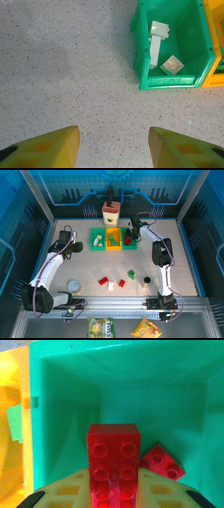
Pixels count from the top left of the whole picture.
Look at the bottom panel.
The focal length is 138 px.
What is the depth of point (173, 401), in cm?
12.3
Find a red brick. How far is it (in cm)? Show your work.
Pixel: (114, 452)
Opposite edges: (89, 466), (139, 466)
Apparent size = 139 - 89 = 50 px
True size ≈ 3.0 cm
Depth = focal length * true size / apparent size = 138 * 3.0 / 50 = 8.3 cm
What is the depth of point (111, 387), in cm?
14.3
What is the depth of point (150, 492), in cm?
6.2
